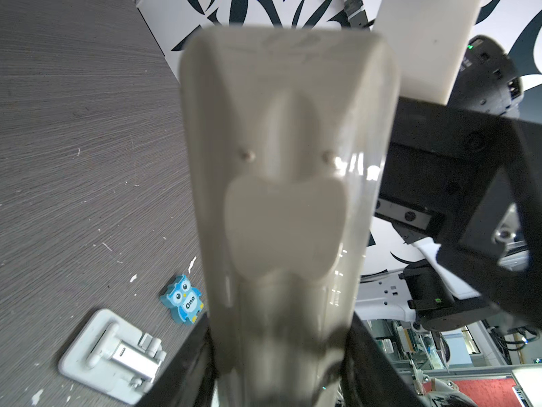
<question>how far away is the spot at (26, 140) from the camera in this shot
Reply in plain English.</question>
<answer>Seen from the camera, the spot at (26, 140) lies at a depth of 289 millimeters.</answer>
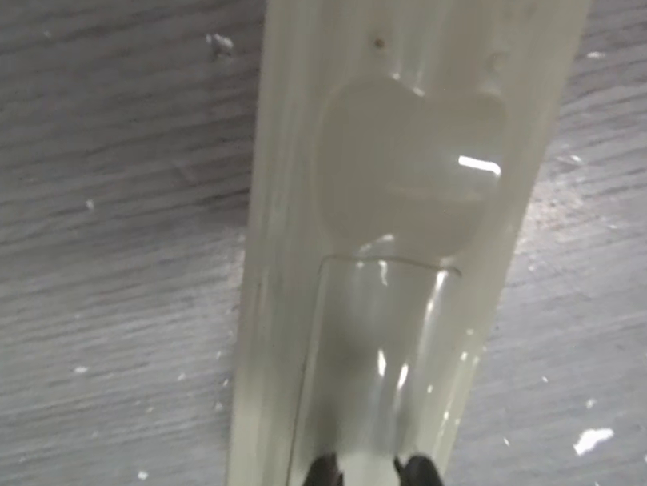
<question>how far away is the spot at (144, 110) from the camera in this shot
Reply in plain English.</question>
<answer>Seen from the camera, the spot at (144, 110) lies at a depth of 99 millimeters.</answer>
